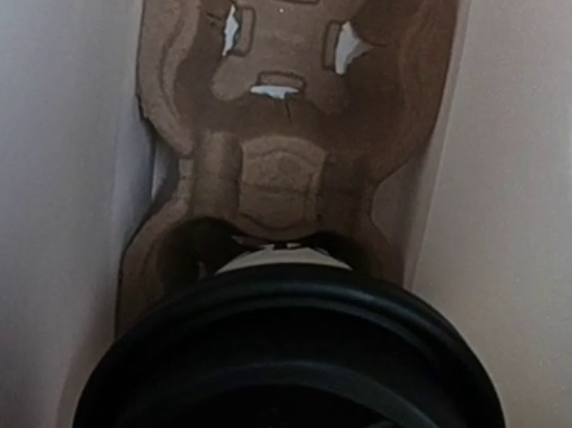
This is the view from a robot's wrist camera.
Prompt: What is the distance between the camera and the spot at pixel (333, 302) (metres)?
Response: Estimated at 0.088m.

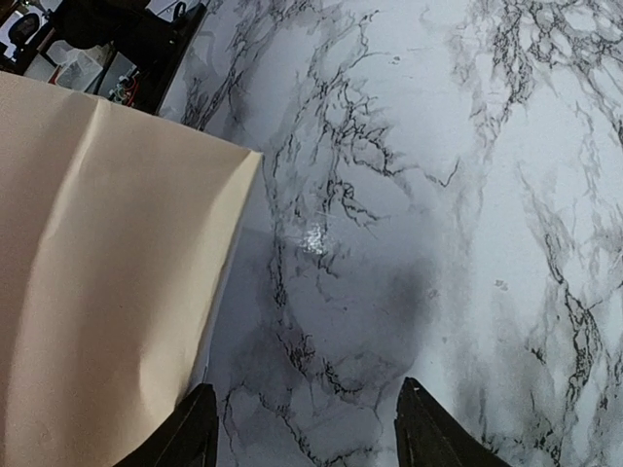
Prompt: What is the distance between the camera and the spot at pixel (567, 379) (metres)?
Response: Estimated at 0.090m.

